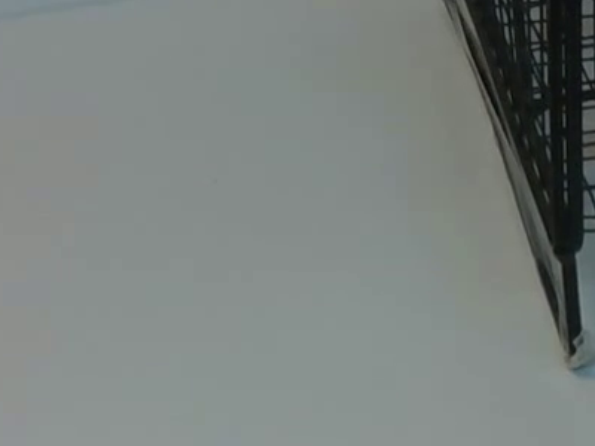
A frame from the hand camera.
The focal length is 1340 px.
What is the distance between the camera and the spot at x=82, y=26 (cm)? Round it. 59 cm
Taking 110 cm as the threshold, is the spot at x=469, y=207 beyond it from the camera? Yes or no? no
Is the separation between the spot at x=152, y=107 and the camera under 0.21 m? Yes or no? no
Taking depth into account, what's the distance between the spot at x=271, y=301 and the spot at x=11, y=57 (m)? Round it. 0.22 m
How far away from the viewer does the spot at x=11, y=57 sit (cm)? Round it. 57 cm
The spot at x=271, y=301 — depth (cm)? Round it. 41 cm
